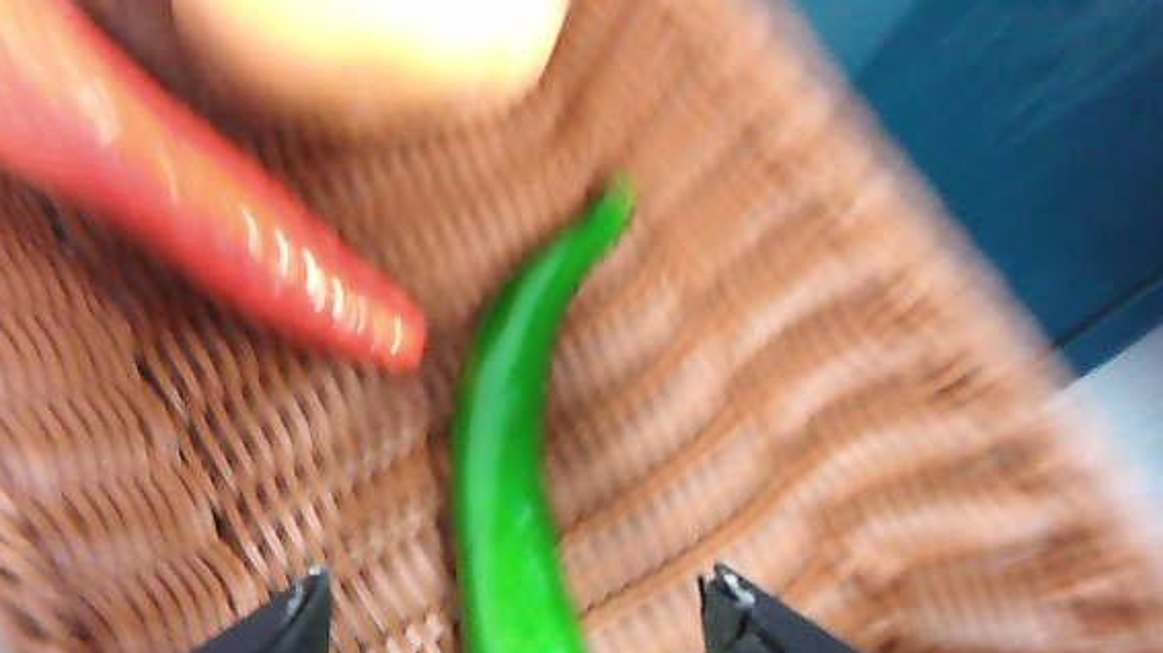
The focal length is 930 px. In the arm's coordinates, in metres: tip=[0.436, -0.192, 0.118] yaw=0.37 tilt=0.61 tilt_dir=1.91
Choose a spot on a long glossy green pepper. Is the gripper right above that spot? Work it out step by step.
Long glossy green pepper: pixel (527, 598)
Spot straight below the gripper: (515, 617)
Offset right in the picture ≈ 0.002 m
Offset up in the picture ≈ 0.003 m
Picture right, in the arm's axes = (cos(yaw), sin(yaw)) = (cos(0.37), sin(0.37)) = (0.932, 0.362)
Picture up, in the arm's axes = (-sin(yaw), cos(yaw)) = (-0.362, 0.932)
Move = offset right · picture right + offset up · picture up = 0.002 · (0.932, 0.362) + 0.003 · (-0.362, 0.932) = (0.001, 0.004) m
Goal = tip + move = (0.436, -0.192) + (0.001, 0.004) = (0.437, -0.188) m
Distance to move = √(0.001² + 0.004²) = 0.004 m
Lined up (within 0.02 m)? 0.004 < 0.02, so yes
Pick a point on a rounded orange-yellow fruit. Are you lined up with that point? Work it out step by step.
Rounded orange-yellow fruit: pixel (372, 3)
Spot straight below the gripper: (515, 617)
Offset right in the picture ≈ -0.031 m
Offset up in the picture ≈ 0.130 m
Picture right, in the arm's axes = (cos(yaw), sin(yaw)) = (cos(0.37), sin(0.37)) = (0.932, 0.362)
Picture up, in the arm's axes = (-sin(yaw), cos(yaw)) = (-0.362, 0.932)
Move = offset right · picture right + offset up · picture up = -0.031 · (0.932, 0.362) + 0.130 · (-0.362, 0.932) = (-0.076, 0.110) m
Goal = tip + move = (0.436, -0.192) + (-0.076, 0.110) = (0.360, -0.082) m
Distance to move = √((-0.076)² + 0.110²) = 0.134 m
Lined up (within 0.02 m)? 0.134 ≥ 0.02, so no
